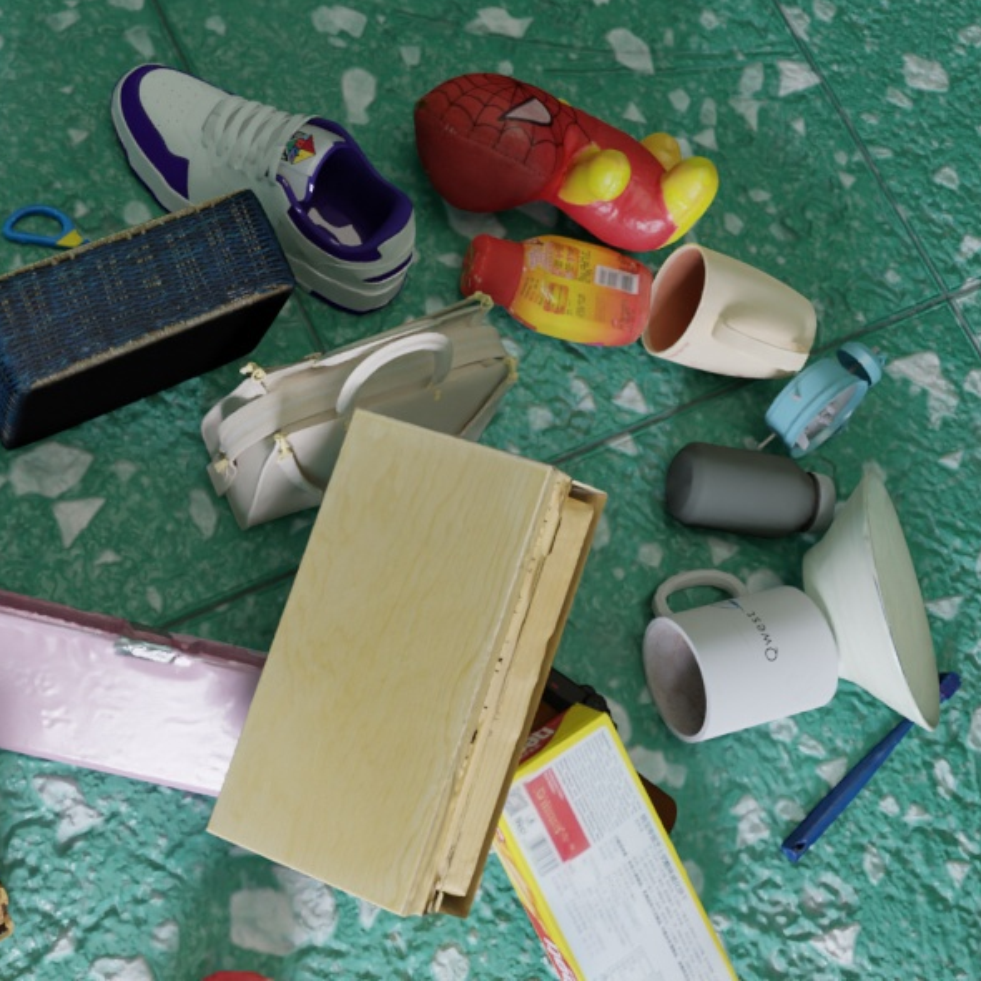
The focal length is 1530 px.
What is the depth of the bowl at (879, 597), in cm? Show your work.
Opposite edges: (855, 488), (935, 727)
Actual span ≈ 17.2 cm
Span in pixels = √((935 - 855)² + (727 - 488)²) = 252 px
Depth = focal length × actual span / span in pixels = 1530 × 17.2 / 252 = 104.4 cm
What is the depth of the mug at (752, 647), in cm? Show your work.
Opposite edges: (641, 657), (839, 657)
Actual span ≈ 13.2 cm
Span in pixels = 839 - 641 = 198 px
Depth = focal length × actual span / span in pixels = 1530 × 13.2 / 198 = 102.0 cm
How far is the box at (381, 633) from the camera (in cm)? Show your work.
Opposite edges: (481, 443), (333, 888)
Actual span ≈ 26.5 cm
Span in pixels = √((481 - 333)² + (888 - 443)²) = 469 px
Depth = focal length × actual span / span in pixels = 1530 × 26.5 / 469 = 86.4 cm
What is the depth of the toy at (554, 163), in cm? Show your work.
Opposite edges: (413, 125), (714, 200)
Actual span ≈ 22.2 cm
Span in pixels = √((714 - 413)² + (200 - 125)²) = 310 px
Depth = focal length × actual span / span in pixels = 1530 × 22.2 / 310 = 109.6 cm
